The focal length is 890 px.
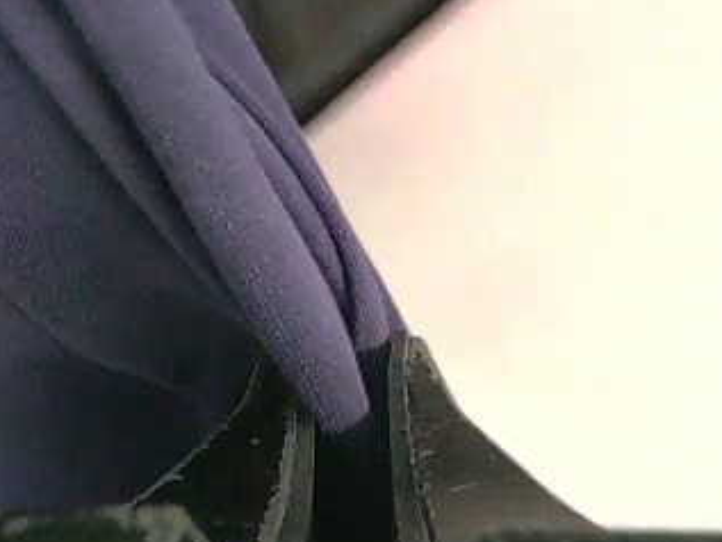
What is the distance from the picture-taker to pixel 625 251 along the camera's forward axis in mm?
531

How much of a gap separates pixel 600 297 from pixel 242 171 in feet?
1.54

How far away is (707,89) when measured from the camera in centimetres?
47.1

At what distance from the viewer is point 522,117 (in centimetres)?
52.2

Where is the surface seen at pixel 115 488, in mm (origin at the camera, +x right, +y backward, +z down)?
(-43, -157, 38)

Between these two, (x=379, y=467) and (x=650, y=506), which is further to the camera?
(x=650, y=506)

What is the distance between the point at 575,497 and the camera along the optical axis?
620 mm

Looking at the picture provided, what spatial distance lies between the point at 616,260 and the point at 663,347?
63 millimetres

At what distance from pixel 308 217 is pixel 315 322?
0.01m

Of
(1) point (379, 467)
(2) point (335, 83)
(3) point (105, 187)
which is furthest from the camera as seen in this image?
(2) point (335, 83)

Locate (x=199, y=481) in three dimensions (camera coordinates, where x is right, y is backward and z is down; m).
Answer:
(-0.016, -0.088, 0.020)

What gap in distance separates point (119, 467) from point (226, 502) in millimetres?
80

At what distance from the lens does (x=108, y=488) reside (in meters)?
0.16

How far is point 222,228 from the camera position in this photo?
107 millimetres

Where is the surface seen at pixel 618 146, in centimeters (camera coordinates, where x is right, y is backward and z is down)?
(14.5, -50.5, -7.1)

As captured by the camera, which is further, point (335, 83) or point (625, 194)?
point (625, 194)

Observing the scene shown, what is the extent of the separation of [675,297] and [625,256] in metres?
0.04

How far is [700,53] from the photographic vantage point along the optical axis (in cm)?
46.5

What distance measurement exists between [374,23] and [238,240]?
323 mm

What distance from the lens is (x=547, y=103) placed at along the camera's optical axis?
51.2 centimetres

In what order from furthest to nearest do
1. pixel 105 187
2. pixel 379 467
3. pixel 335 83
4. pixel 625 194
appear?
1. pixel 625 194
2. pixel 335 83
3. pixel 105 187
4. pixel 379 467

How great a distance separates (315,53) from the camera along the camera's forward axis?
43.6cm

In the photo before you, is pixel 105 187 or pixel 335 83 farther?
pixel 335 83
